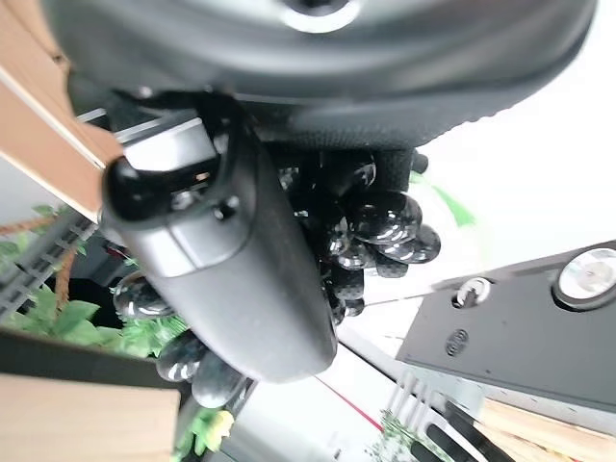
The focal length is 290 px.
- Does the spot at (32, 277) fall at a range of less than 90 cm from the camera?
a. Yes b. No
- a
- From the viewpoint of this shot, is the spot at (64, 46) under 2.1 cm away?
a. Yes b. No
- b
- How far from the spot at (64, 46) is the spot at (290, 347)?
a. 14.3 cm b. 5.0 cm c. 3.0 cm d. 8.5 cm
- d
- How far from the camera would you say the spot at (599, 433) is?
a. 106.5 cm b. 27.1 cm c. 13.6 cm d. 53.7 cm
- d
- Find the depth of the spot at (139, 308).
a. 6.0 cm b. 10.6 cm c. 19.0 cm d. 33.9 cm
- b
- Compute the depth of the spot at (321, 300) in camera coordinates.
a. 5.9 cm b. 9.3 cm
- b
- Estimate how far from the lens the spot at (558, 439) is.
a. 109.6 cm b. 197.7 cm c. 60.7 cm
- c
